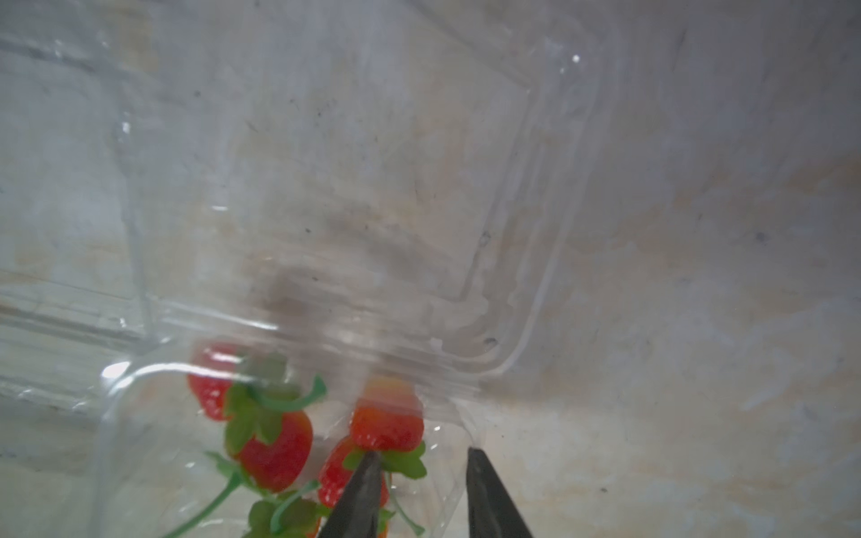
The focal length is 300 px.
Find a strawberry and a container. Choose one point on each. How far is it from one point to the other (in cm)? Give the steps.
Strawberry: at (387, 424), depth: about 10.1 cm
Container: at (297, 180), depth: about 9.8 cm
Difference across the image: about 8.0 cm
Depth difference = 10.1 - 9.8 = 0.3 cm
Distance = sqrt(difference across the image^2 + depth difference^2) = sqrt(8.0^2 + 0.3^2) = 8.0 cm
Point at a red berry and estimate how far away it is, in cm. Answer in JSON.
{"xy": [273, 464], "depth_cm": 9.7}
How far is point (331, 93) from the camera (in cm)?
9.1
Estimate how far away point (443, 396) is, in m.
0.118
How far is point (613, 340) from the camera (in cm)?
11.0
